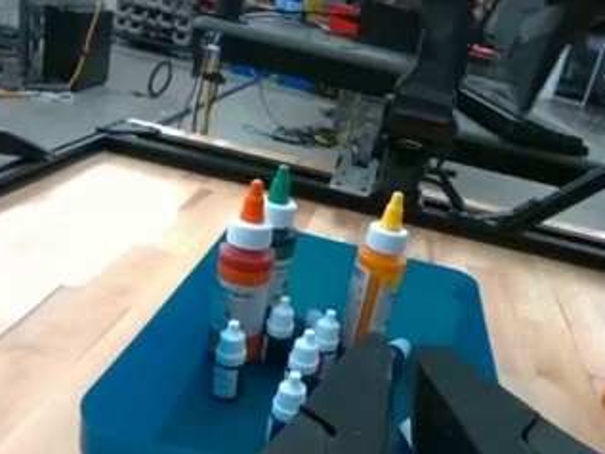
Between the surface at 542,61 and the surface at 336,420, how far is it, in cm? 34.9 centimeters
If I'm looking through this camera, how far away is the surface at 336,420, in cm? 7.0 centimeters
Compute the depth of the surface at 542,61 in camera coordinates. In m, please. 0.366 meters
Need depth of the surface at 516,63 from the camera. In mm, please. 377 millimeters
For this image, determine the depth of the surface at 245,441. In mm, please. 334 millimeters
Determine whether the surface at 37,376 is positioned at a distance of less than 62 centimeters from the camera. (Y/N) Y
